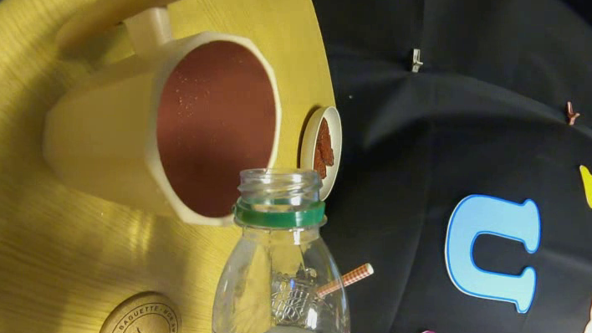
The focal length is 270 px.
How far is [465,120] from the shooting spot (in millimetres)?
813

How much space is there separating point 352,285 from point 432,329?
22.5 centimetres

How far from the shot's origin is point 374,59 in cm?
96.5

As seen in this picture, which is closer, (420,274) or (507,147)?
(420,274)

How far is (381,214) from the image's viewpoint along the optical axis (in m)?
0.65

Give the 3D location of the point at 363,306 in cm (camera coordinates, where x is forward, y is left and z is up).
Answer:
(50.9, -15.4, -34.1)

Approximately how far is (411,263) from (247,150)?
1.881ft

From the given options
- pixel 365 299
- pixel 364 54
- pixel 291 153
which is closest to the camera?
pixel 291 153

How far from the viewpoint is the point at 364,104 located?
37.25 inches

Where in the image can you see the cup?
(160, 126)

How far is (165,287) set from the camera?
0.19 meters

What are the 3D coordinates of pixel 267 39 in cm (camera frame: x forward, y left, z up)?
(34.1, 3.5, 20.5)

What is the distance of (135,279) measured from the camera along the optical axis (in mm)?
159

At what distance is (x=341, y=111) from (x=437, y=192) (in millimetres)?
462

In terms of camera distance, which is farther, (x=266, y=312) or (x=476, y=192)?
(x=476, y=192)

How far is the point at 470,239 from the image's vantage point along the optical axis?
551mm

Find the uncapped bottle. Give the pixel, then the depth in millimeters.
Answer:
(281, 310), 84 millimeters

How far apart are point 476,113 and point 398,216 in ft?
1.90

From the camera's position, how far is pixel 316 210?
9.8 centimetres
